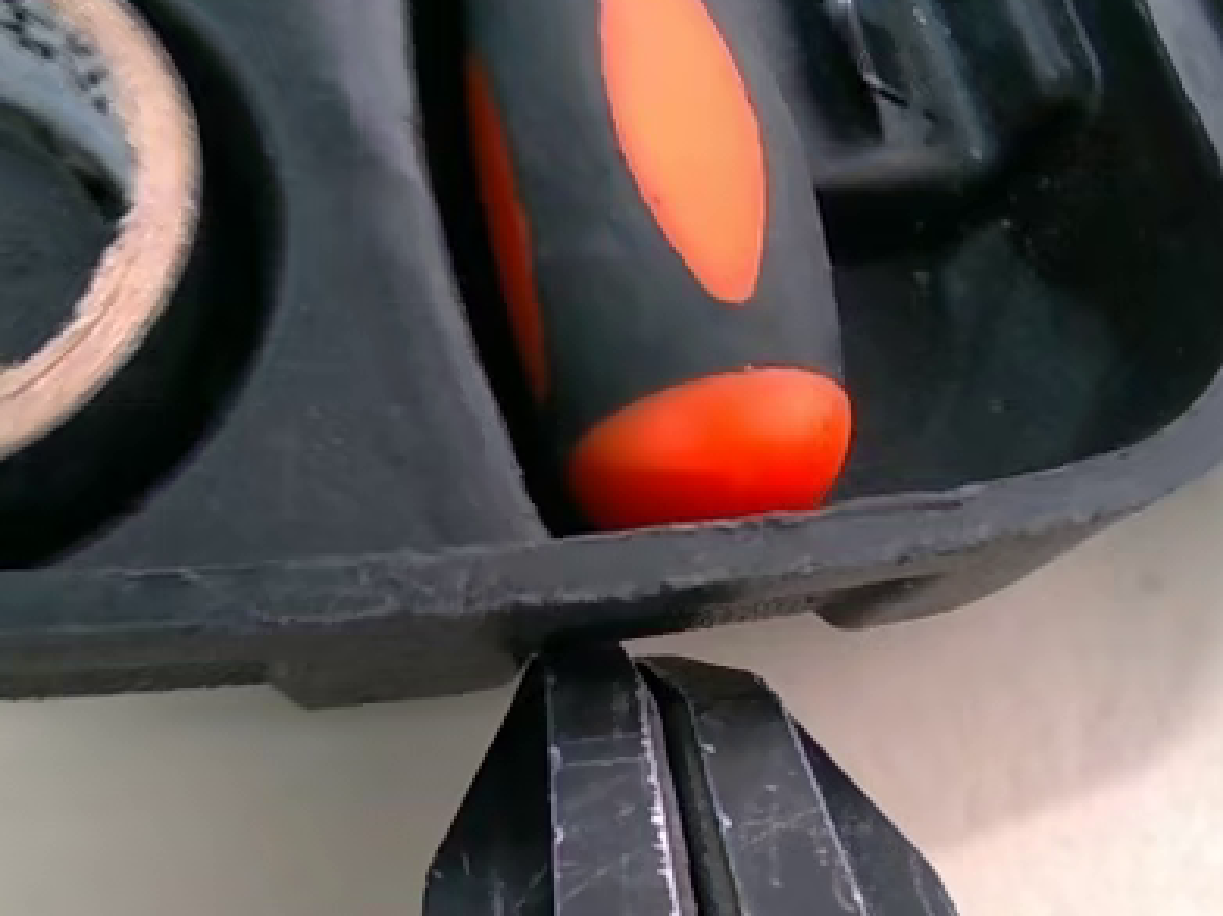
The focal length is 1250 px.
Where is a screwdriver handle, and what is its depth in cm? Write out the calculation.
Pixel: (649, 201)
Edge pixels: (492, 237), (807, 172)
Size in the image = √((807 − 492)² + (237 − 172)²) = 322 px
Actual size ≈ 2.6 cm
Depth = focal length × actual size ÷ size in the image = 1250 × 2.6 ÷ 322 = 10.1 cm
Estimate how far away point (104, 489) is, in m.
0.084
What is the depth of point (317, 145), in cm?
9.1
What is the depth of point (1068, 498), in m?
0.088
